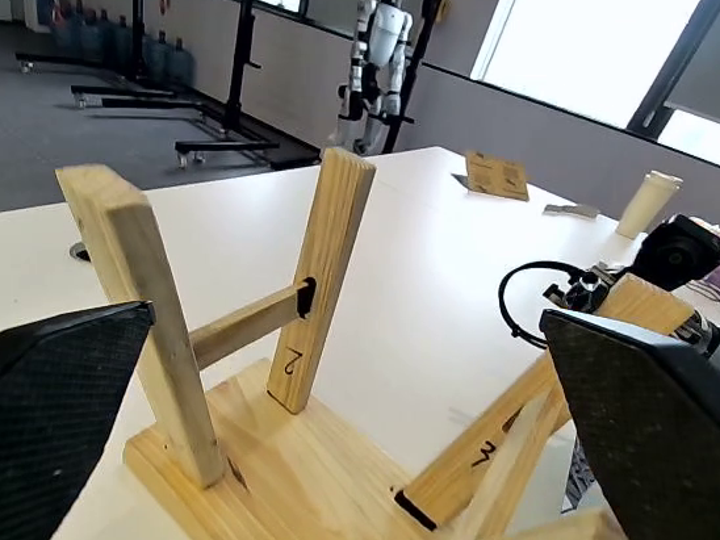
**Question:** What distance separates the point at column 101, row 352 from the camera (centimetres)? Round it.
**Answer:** 8 cm

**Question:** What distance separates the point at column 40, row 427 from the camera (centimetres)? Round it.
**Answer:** 6 cm

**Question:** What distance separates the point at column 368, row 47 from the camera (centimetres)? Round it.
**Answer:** 204 cm

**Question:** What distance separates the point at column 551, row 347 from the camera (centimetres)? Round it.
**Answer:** 9 cm

